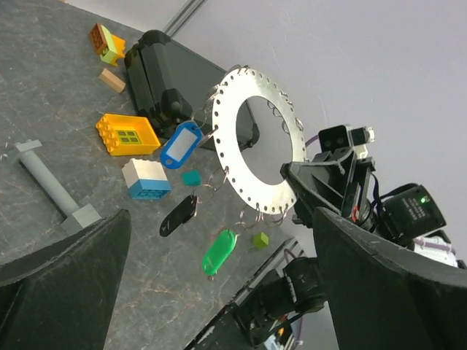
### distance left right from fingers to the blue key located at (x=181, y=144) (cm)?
3.5 cm left

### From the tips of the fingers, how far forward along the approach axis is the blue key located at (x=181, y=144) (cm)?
about 11.6 cm

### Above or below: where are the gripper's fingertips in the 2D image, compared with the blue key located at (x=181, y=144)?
below

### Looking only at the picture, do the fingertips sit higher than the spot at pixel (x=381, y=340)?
yes

